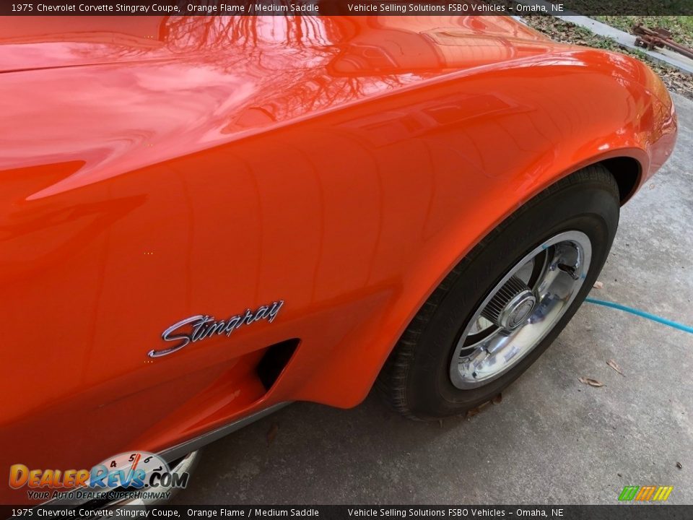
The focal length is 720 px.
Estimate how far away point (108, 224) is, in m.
0.851
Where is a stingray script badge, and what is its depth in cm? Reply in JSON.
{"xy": [212, 327], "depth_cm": 94.4}
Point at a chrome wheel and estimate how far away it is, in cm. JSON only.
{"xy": [520, 310], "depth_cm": 146.5}
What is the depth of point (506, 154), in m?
1.122
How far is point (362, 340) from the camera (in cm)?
114.1
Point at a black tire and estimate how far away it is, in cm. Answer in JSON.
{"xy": [476, 282], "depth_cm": 121.7}
